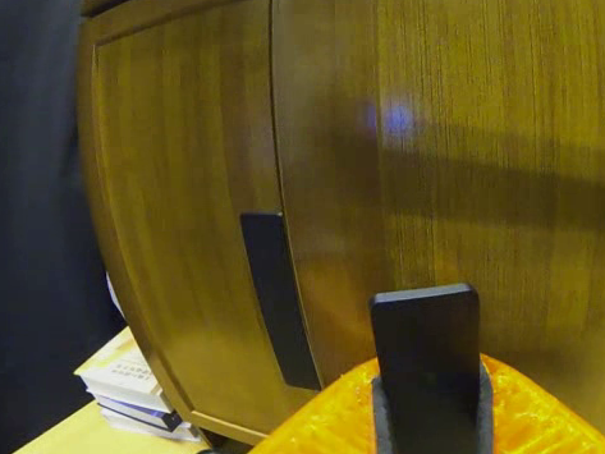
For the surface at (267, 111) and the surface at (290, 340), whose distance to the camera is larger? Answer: the surface at (290, 340)
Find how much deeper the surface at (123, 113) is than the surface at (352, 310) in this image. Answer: approximately 1.1 inches
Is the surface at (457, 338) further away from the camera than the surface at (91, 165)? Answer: no
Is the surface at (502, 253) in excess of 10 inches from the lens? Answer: no
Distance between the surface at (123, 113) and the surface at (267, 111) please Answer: approximately 3.1 inches
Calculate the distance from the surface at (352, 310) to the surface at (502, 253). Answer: approximately 2.1 inches
